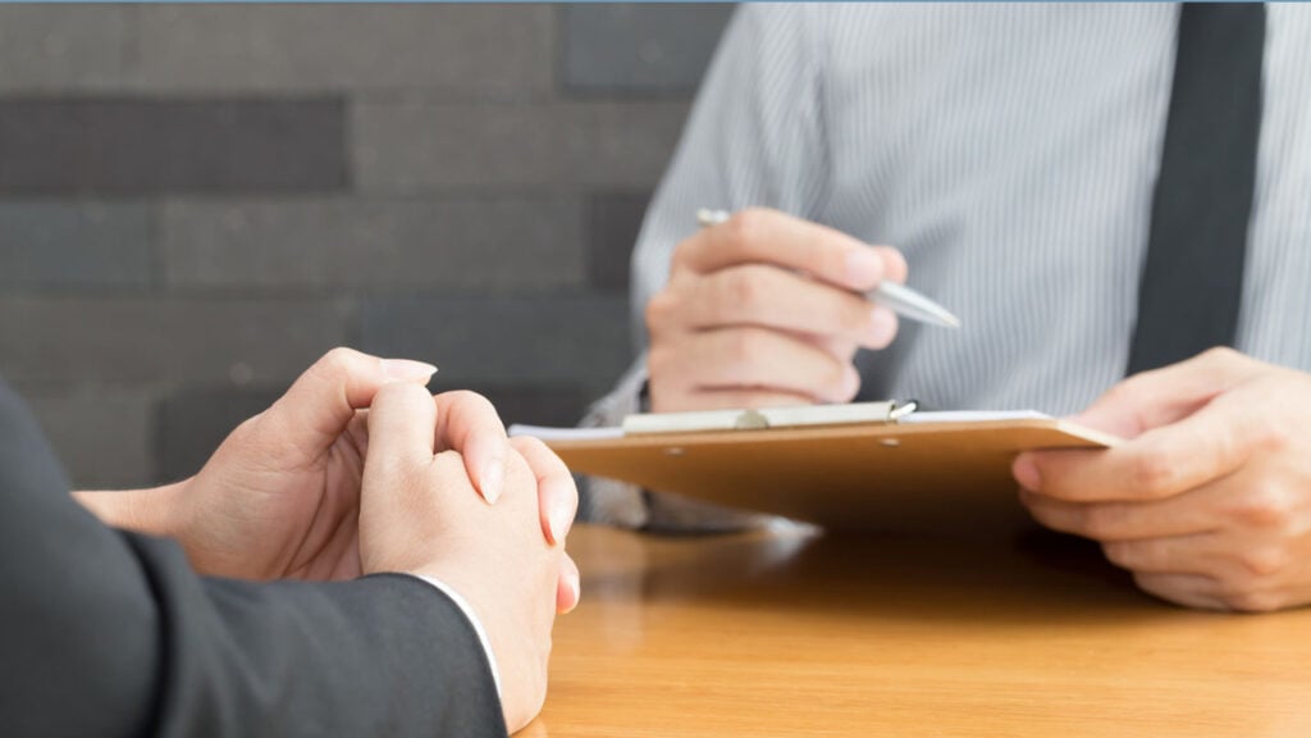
Q1. please estimate depth for the spot at pixel [1132, 177]
Report lengths in cm. Just the number.
A1. 122.0

Q2. For this image, is the silver pen at [877, 295] less than 180 cm away from the camera? Answer yes or no.
A2. Yes

Q3. How far off is the clipboard at [831, 460] from whoever took this picture in cm? Just the number.
A3. 84.1

Q4. What's the camera depth reading for the clipboard clip in cm? Just the number.
A4. 81.9

Q5. how far away is the spot at pixel [659, 522] from the camera in this shot
Report lengths in cm. Just the number.
A5. 115.5

Q6. How far is the spot at pixel [1220, 7] from me, looking through this camera in cm? Just the number.
A6. 114.8

